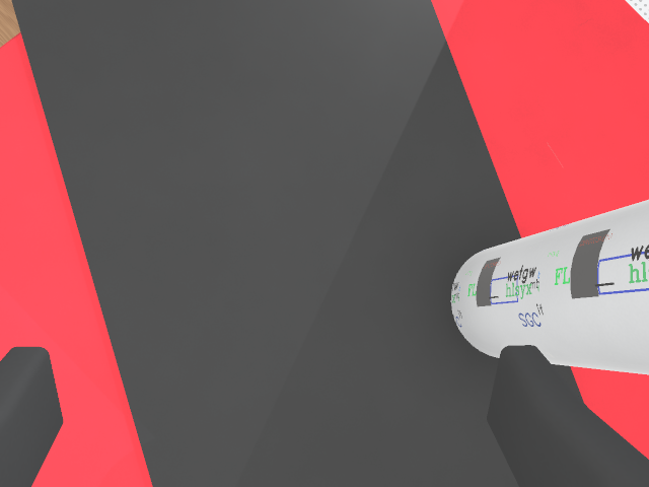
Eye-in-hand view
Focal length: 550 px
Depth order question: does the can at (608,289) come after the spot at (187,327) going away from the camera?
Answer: no
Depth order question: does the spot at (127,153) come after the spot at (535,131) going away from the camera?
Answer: no
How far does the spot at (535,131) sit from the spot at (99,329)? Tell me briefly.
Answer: Around 24 centimeters, point to point.
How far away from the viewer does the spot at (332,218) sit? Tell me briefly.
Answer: 27 centimeters, roughly.
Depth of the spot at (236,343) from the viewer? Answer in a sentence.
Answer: I'd say 25 centimeters.
